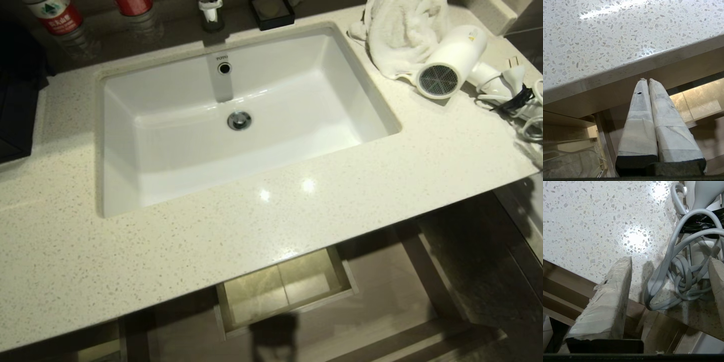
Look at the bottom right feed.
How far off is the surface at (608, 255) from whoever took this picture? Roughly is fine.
About 8 in.

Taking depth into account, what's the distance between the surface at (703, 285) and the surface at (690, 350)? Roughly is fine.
Around 13 in, point to point.

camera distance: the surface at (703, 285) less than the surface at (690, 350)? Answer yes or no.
Yes

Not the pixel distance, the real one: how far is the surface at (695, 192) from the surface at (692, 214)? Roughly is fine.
My estimate is 1 in.

